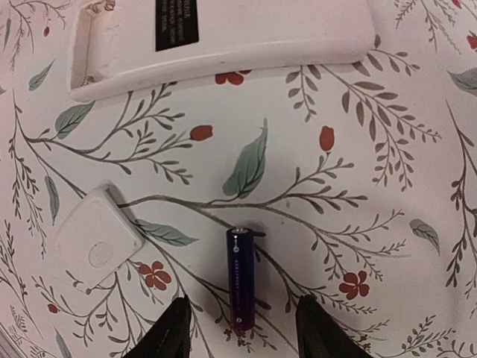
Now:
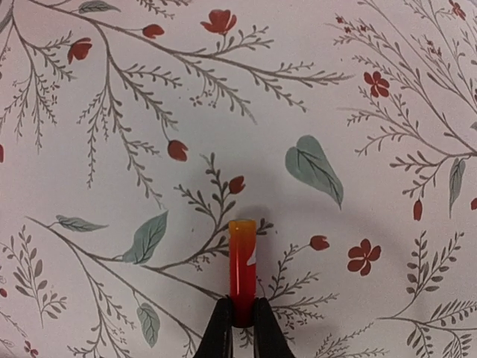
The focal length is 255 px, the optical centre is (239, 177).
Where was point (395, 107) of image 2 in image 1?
out of view
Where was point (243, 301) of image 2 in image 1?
moved
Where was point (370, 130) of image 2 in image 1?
out of view
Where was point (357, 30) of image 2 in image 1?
out of view
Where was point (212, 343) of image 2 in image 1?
on the gripper
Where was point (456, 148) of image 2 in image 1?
out of view
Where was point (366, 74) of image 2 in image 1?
out of view
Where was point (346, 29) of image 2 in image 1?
out of view
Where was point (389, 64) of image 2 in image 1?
out of view
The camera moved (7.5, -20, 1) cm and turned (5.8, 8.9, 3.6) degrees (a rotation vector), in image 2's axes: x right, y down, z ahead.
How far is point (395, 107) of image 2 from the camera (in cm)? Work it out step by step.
In image 1: out of view, so can't triangulate
Depth: about 10.4 cm
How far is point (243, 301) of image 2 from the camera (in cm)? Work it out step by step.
In image 1: it moved, so can't triangulate
Depth: about 8.8 cm
